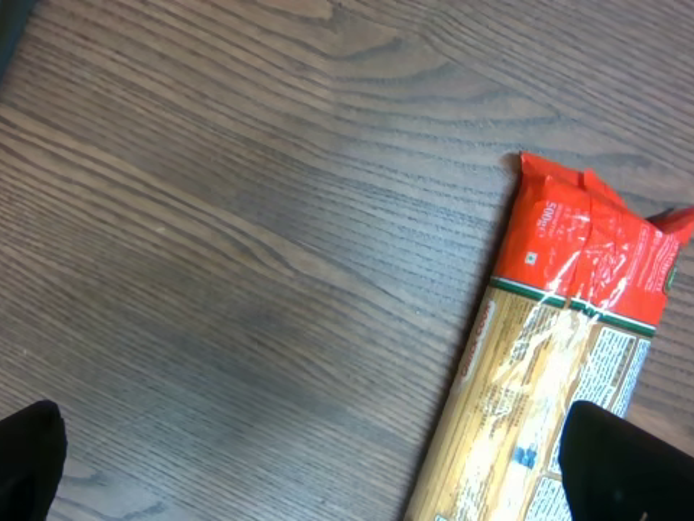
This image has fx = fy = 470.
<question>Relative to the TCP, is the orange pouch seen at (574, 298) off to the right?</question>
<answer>yep</answer>
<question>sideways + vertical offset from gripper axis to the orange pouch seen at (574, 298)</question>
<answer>right 12.8 centimetres, down 4.1 centimetres</answer>
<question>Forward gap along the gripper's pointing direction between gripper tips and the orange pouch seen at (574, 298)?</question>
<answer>approximately 12.1 centimetres</answer>
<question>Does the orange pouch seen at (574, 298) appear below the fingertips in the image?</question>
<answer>nope</answer>
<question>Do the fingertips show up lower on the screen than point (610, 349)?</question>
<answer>yep</answer>
